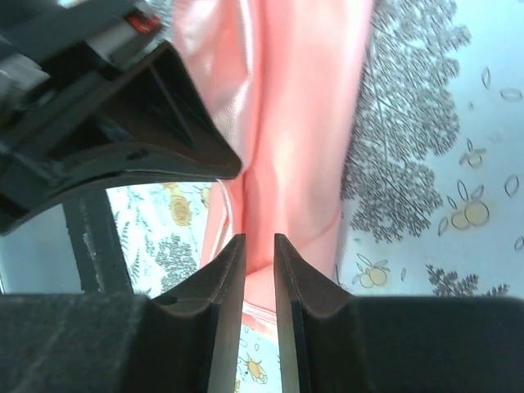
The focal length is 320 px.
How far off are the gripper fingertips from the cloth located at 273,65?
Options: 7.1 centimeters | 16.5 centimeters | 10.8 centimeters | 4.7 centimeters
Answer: 10.8 centimeters
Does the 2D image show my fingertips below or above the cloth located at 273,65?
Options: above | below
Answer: below
